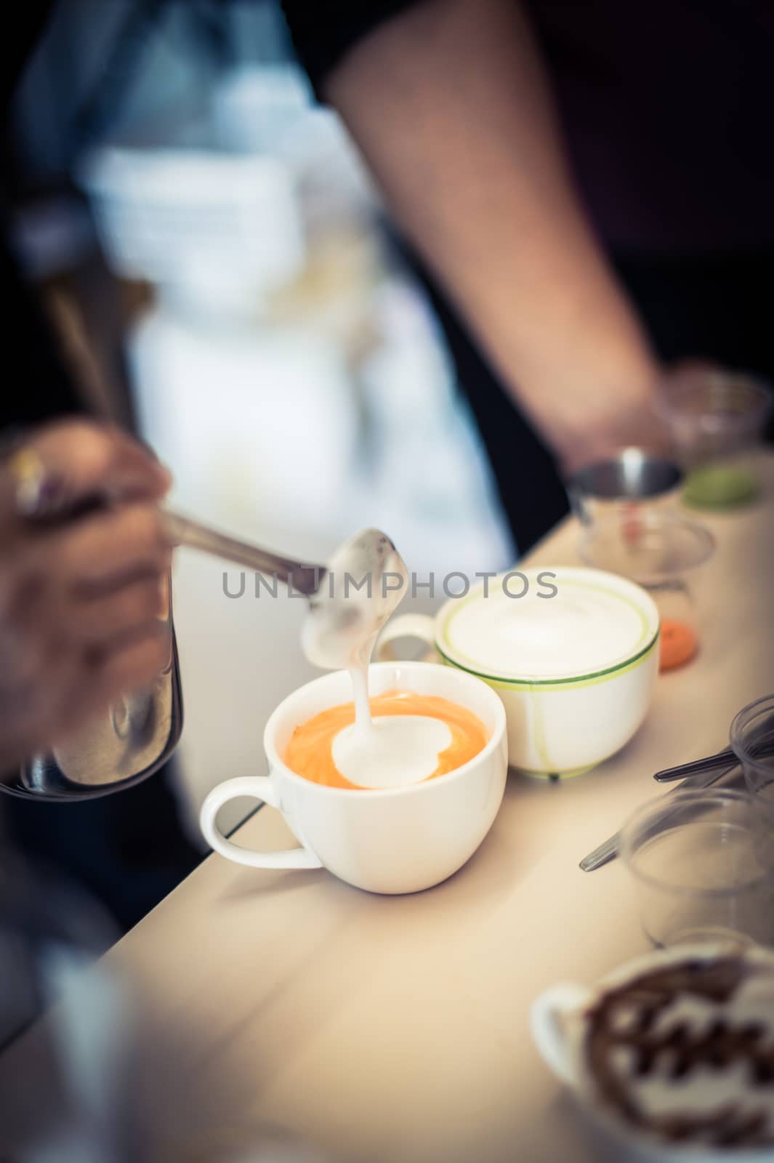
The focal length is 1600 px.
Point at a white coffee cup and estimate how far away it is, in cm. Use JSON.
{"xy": [379, 815], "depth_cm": 63.0}
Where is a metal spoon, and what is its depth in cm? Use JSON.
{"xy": [243, 552], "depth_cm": 61.5}
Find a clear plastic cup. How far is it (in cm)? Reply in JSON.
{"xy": [658, 570], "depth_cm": 87.5}
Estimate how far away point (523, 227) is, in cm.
106.6
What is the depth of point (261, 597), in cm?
97.9
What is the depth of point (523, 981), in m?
0.632
